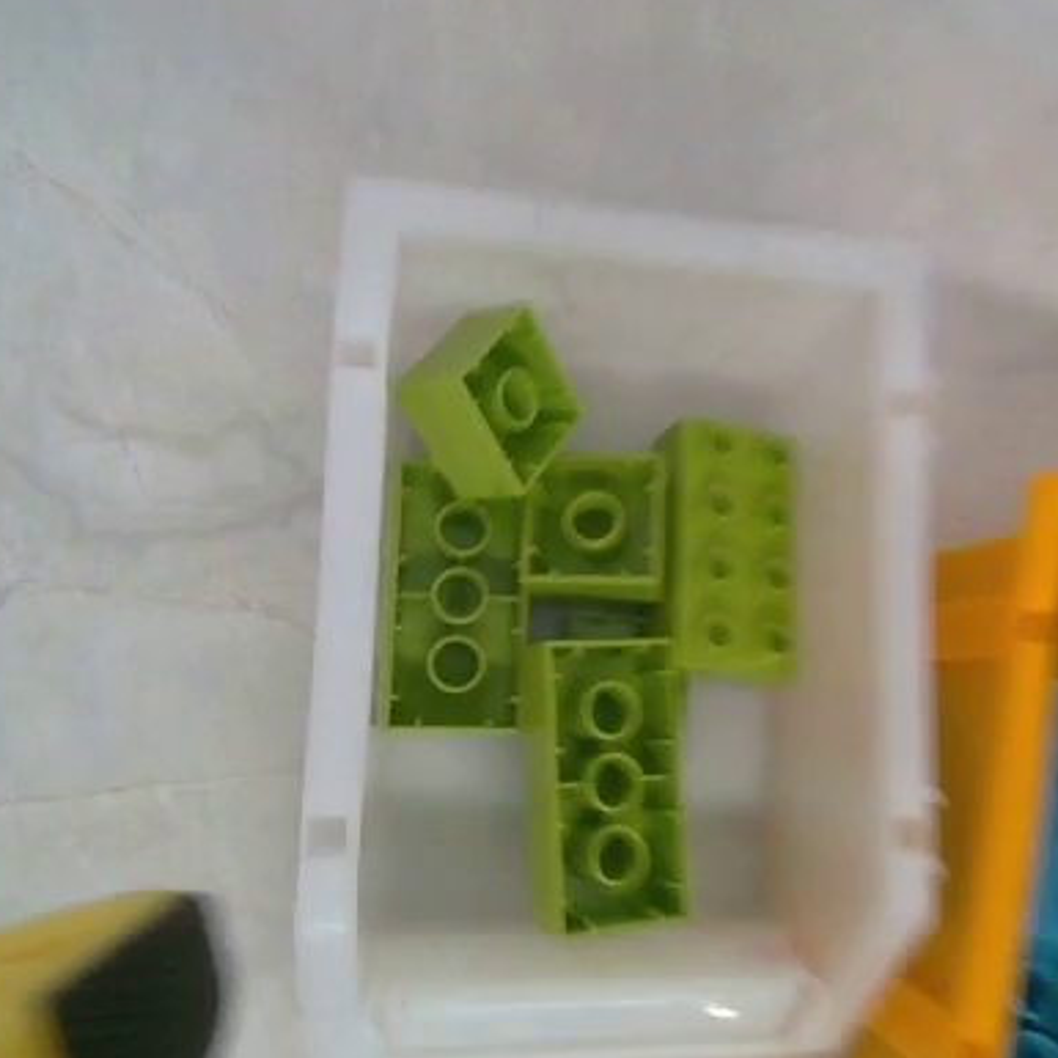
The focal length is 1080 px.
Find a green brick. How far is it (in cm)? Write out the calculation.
Pixel: (493, 408)
Edge pixels: (450, 332), (536, 475)
Span in pixels = √((536 − 450)² + (475 − 332)²) = 167 px
Physical span ≈ 3.6 cm
Depth = focal length × physical span ÷ span in pixels = 1080 × 3.6 ÷ 167 = 23.3 cm
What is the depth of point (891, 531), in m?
0.223
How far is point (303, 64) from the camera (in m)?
0.284
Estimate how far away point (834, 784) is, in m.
0.243
